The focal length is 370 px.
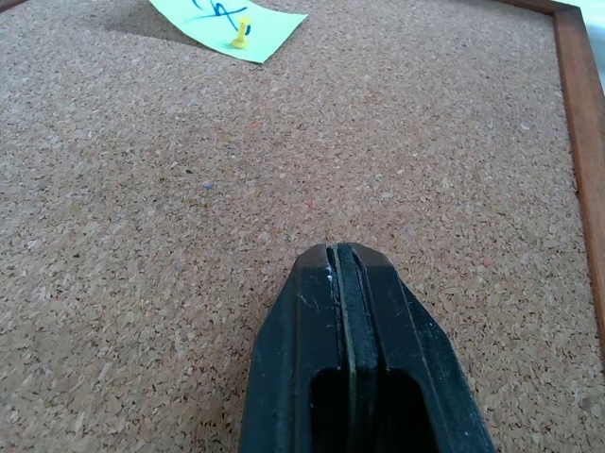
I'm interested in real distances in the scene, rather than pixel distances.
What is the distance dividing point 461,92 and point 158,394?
16.8 cm

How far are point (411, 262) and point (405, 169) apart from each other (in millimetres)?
40

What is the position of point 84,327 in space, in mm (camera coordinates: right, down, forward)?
(-54, 24, 91)

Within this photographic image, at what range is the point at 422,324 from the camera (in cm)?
6.7

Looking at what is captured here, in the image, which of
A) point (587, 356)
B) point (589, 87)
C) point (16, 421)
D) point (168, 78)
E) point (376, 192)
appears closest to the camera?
point (16, 421)

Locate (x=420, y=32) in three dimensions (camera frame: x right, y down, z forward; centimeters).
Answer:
(6.3, -10.6, 20.0)

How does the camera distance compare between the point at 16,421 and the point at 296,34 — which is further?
the point at 296,34

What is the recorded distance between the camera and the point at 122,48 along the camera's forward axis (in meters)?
0.165

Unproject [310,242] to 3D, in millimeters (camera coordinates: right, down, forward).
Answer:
(2, 4, 112)

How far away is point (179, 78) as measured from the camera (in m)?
0.155

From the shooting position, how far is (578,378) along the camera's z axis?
94 millimetres

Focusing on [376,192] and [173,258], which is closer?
[173,258]

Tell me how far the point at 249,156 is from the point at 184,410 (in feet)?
0.272

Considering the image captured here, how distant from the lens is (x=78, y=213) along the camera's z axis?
0.362ft

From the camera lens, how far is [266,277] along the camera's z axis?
103mm

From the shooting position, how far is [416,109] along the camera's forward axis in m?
0.157

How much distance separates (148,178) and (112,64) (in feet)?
0.235

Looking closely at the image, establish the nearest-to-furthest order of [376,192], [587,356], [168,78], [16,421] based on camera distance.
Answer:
[16,421] < [587,356] < [376,192] < [168,78]

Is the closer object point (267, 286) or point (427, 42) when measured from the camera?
point (267, 286)

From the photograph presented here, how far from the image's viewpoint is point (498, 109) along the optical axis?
0.162 m

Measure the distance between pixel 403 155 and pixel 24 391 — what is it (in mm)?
131

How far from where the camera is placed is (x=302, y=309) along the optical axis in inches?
2.75

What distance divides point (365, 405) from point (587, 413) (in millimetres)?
67
